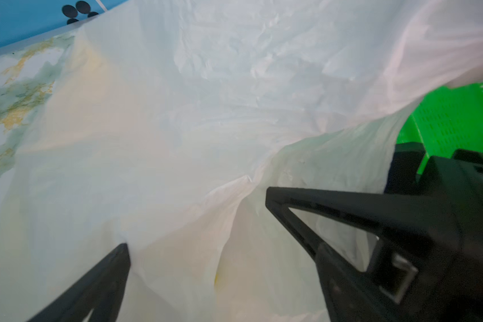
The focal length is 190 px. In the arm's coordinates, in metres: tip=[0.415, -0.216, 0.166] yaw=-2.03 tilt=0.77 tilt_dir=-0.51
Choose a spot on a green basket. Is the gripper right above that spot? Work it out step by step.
Green basket: pixel (444, 124)
Going straight down, the gripper lands at: (213, 226)
Error right in the picture ~ 0.344 m
Error up in the picture ~ 0.129 m
Picture right, in the arm's axes = (cos(yaw), sin(yaw)) = (cos(-2.03), sin(-2.03)) = (-0.443, -0.896)
Picture up, in the arm's axes = (-sin(yaw), cos(yaw)) = (0.896, -0.443)
Move = error right * picture right + error up * picture up = 0.344 * (-0.443, -0.896) + 0.129 * (0.896, -0.443) = (-0.037, -0.365) m
Goal = tip + move = (0.415, -0.216) + (-0.037, -0.365) = (0.378, -0.581) m
Length of the move = sqrt((-0.037)**2 + (-0.365)**2) = 0.367 m
Lined up (within 0.02 m)? 0.367 >= 0.02, so no
